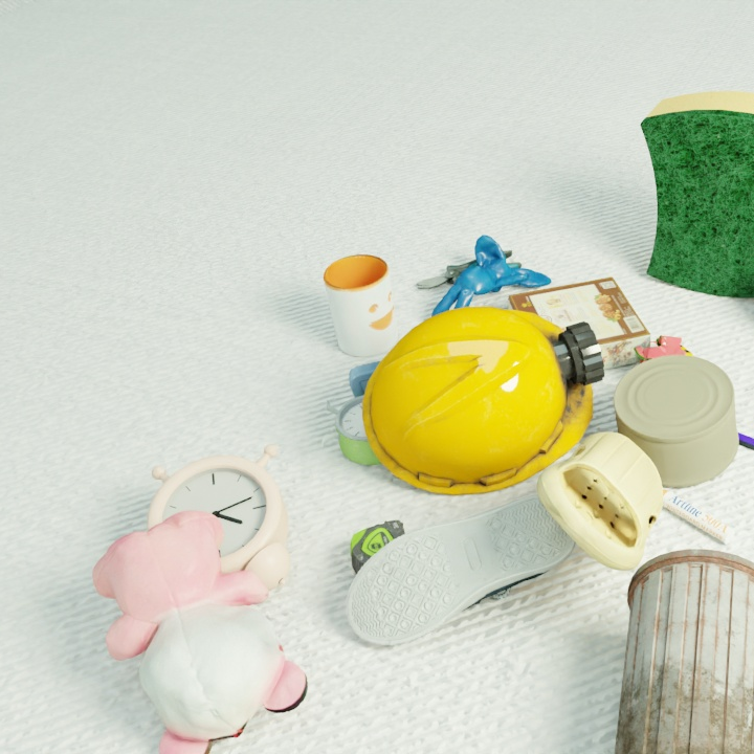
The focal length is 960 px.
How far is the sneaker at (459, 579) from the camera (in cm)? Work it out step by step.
Opposite edges: (348, 622), (551, 515)
True size across the line of sight: about 21.3 cm
Apparent size = sqrt((551 - 348)^2 + (622 - 515)^2) = 229 px
Depth = focal length * true size / apparent size = 960 * 21.3 / 229 = 89.3 cm
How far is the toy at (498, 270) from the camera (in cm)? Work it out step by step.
Opposite edges: (432, 313), (550, 281)
True size across the line of sight: about 16.4 cm
Apparent size = sqrt((550 - 432)^2 + (313 - 281)^2) = 122 px
Depth = focal length * true size / apparent size = 960 * 16.4 / 122 = 129.0 cm
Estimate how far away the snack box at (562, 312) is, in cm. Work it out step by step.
Opposite edges: (521, 292), (633, 363)
True size across the line of sight: about 16.7 cm
Apparent size = sqrt((633 - 521)^2 + (363 - 292)^2) = 133 px
Depth = focal length * true size / apparent size = 960 * 16.7 / 133 = 120.5 cm
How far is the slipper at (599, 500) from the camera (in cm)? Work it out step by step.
Opposite edges: (543, 470), (638, 565)
True size across the line of sight: about 12.1 cm
Apparent size = sqrt((638 - 543)^2 + (565 - 470)^2) = 134 px
Depth = focal length * true size / apparent size = 960 * 12.1 / 134 = 86.7 cm
